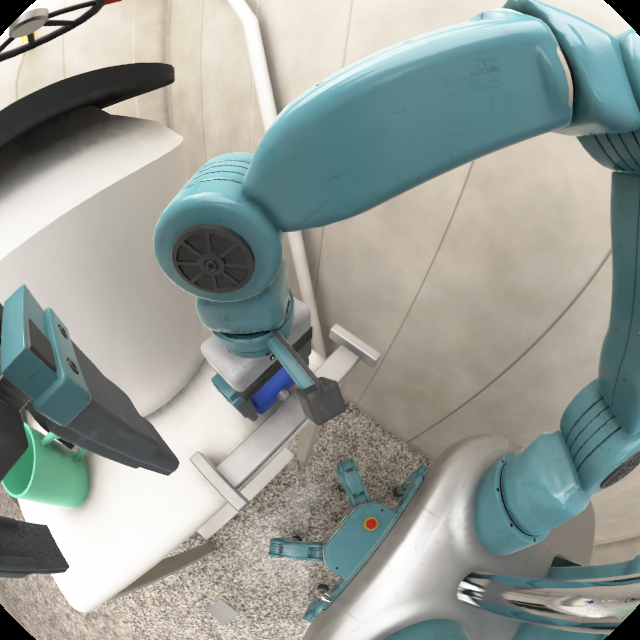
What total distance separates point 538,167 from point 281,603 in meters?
1.463

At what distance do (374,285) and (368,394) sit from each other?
528 mm

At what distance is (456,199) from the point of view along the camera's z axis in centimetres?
39.7

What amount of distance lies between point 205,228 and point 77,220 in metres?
0.140

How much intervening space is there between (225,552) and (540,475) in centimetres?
108.4

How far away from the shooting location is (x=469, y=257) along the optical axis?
1.465ft

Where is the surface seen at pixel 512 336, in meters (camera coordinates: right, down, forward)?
(0.429, 0.037, 0.463)

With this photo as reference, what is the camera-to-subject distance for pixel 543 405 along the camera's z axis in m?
0.471

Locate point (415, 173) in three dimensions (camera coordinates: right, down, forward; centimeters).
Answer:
(3.8, -5.9, 8.7)

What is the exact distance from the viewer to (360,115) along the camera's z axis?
69mm

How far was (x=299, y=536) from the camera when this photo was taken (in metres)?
0.746

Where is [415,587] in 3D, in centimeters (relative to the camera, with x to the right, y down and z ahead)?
(11.4, 32.0, 17.2)

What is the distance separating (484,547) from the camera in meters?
0.195

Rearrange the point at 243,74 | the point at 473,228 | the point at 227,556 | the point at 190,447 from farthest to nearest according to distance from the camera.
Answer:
the point at 227,556 → the point at 243,74 → the point at 473,228 → the point at 190,447

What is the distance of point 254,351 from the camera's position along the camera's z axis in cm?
17.9

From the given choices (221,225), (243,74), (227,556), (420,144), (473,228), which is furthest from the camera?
(227,556)

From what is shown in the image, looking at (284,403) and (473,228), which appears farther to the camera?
(473,228)

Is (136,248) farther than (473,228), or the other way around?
(473,228)

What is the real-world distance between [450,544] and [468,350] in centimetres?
46.6

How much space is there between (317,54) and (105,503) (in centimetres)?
89.3

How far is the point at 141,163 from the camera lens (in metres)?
0.156

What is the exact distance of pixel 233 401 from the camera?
0.727ft

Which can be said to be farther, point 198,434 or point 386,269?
point 386,269
